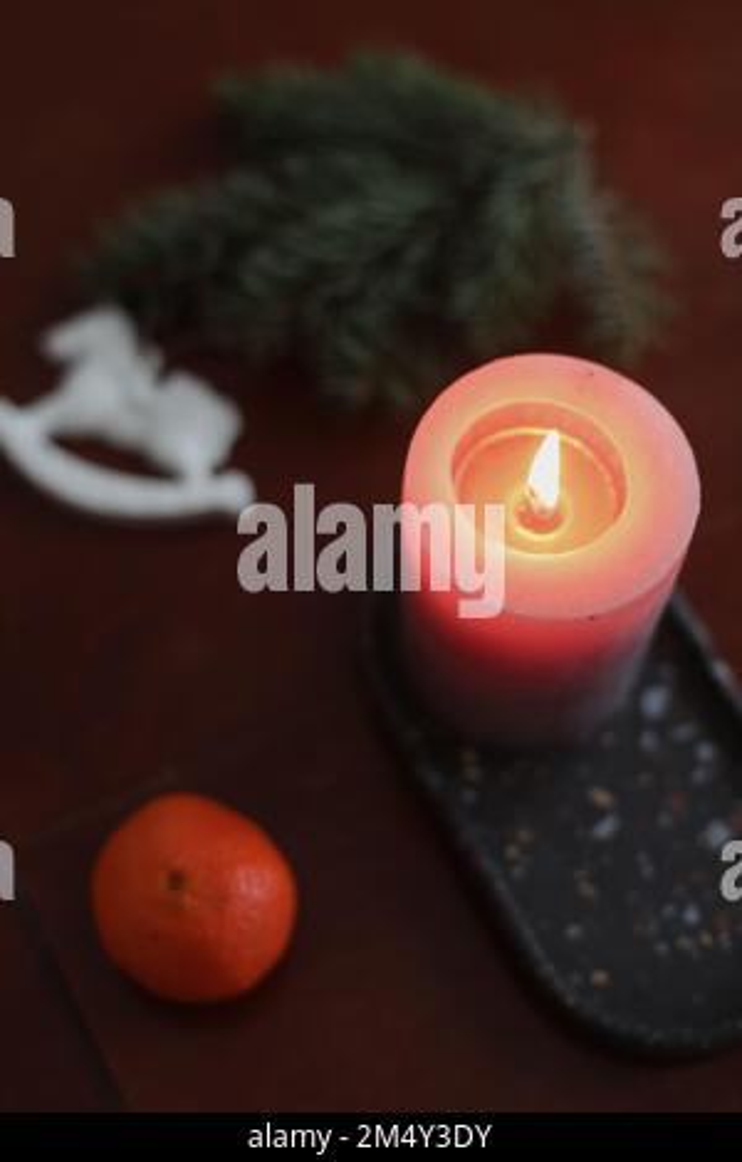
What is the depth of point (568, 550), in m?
0.547
